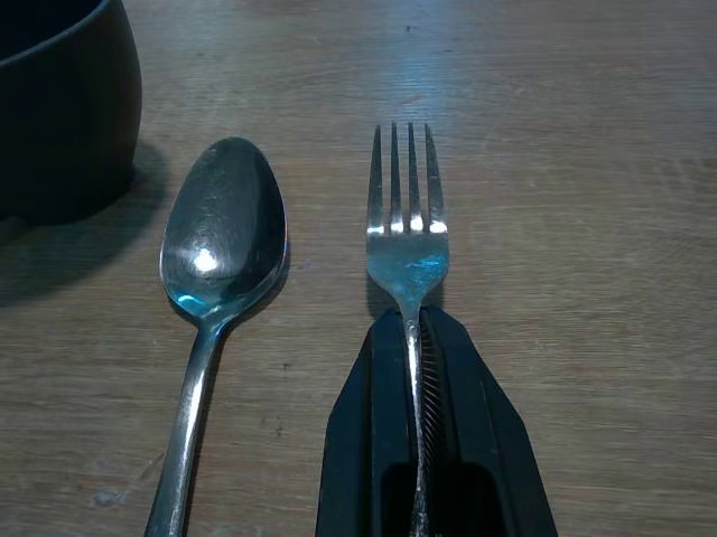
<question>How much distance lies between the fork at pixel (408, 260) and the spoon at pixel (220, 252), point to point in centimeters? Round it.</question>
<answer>About 5 centimetres</answer>
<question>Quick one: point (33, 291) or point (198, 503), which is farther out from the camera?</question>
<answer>Point (33, 291)</answer>
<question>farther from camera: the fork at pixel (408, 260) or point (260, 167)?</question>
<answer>Point (260, 167)</answer>
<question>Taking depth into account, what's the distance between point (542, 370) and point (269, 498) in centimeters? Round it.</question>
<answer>About 7 centimetres</answer>
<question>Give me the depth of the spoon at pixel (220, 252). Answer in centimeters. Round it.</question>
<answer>About 13 centimetres</answer>
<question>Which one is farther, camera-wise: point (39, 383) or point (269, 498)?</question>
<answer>Point (39, 383)</answer>
